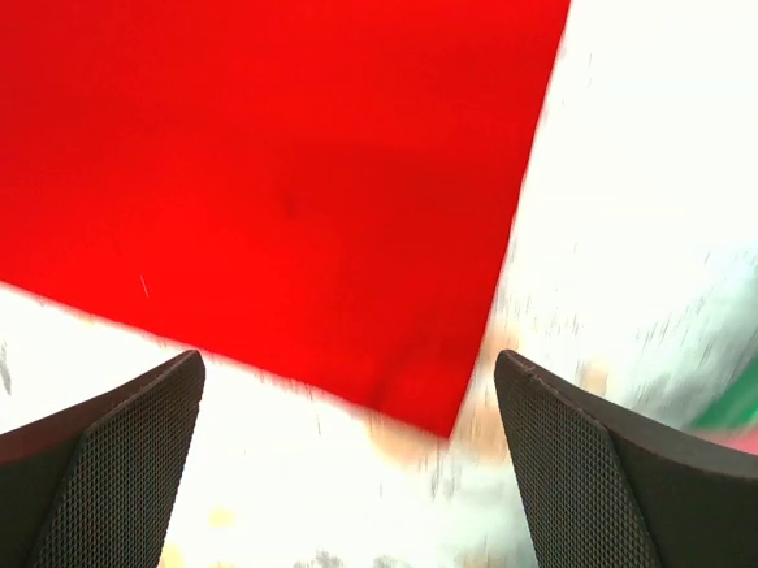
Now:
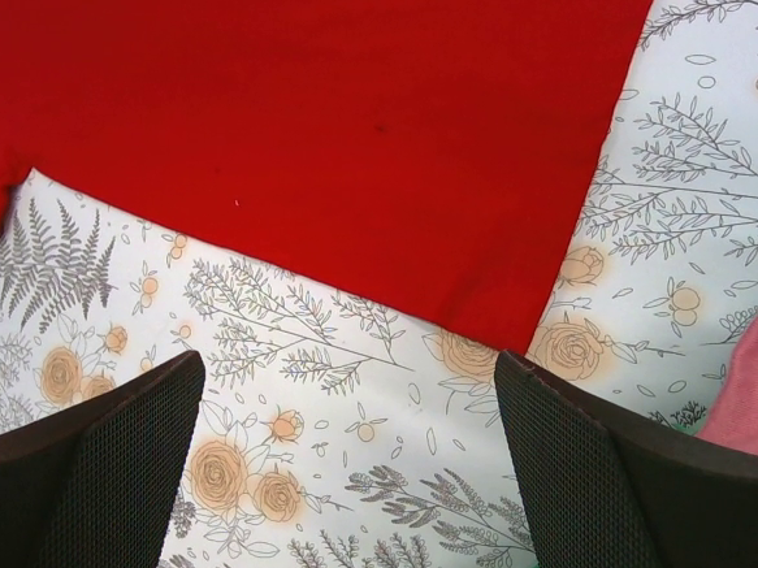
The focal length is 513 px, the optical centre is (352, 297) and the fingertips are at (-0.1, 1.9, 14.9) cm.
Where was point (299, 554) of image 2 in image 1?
out of view
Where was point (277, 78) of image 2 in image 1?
[172, 147]
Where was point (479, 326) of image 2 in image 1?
[405, 411]
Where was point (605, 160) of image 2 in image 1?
[514, 239]
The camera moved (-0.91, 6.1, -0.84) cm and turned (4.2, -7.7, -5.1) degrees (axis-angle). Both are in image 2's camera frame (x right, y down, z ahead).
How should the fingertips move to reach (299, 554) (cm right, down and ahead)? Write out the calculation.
In image 1: out of view, so can't triangulate
Depth by eye ≈ 27.2 cm
Right of the camera ≈ -2.8 cm
Down from the camera ≈ 13.8 cm
From the fingertips = (right, down, depth) − fingertips = (-2.8, 13.8, 27.2) − (-0.1, 1.9, 14.9) = (-2.7, 11.9, 12.3) cm
Between the fingers? no
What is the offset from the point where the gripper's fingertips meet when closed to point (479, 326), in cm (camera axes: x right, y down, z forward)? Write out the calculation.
In image 1: (405, 411)
Lens distortion: small
With the camera's turn undone = (405, 411) rotated by (-4.2, 7.7, 5.1) degrees = (465, 462)
Disparity in y = 462 − 326 = 136 px
Pixels from centre = 462 − 297 = 165 px
Depth = (focal length × move down − pixels from centre × move ahead) / disparity = (513 × 6.1 − 165 × (-0.84)) / 136 = (3129.3 − (-138.6)) / 136 = 3267.9 / 136 = 24.0 cm
Right of the camera = (x − centre x) × depth / focal length = (479 − 352) × 24.0 / 513 = 5.9 cm
Down from the camera = (y − centre y) × depth / focal length = (326 − 297) × 24.0 / 513 = 1.4 cm
From the fingertips = (right, down, depth) − fingertips = (5.9, 1.4, 24.0) − (-0.1, 1.9, 14.9) = (6.0, -0.5, 9.1) cm
Between the fingers? no
